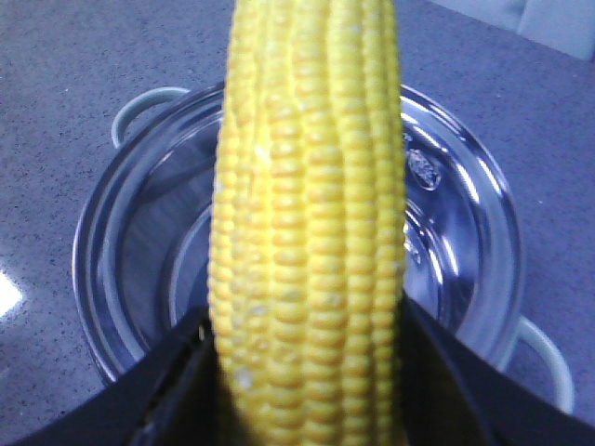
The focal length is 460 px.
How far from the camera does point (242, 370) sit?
8.8 cm

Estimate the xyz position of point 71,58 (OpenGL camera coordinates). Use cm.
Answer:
(-26.6, 18.3, -54.9)

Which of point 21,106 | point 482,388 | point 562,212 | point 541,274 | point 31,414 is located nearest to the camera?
point 482,388

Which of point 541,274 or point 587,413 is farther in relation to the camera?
point 541,274

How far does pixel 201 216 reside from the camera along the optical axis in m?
0.338

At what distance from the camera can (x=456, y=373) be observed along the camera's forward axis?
0.074 metres

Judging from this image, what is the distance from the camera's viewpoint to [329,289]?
8.6 cm

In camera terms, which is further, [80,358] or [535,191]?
[535,191]

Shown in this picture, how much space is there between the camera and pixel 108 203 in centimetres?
26.5

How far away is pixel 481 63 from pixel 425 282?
31.9 centimetres

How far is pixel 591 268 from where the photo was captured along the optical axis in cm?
36.8

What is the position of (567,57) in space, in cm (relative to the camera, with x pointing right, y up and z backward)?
(29.6, 16.8, -50.1)

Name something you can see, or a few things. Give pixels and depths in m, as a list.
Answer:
- yellow corn (311, 223): 0.087 m
- open pot (139, 242): 0.277 m

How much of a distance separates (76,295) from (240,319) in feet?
0.572

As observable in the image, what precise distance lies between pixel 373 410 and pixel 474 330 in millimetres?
142

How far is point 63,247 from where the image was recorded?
407mm

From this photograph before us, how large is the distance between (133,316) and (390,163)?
0.648 ft

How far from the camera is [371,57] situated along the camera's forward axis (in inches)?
3.75
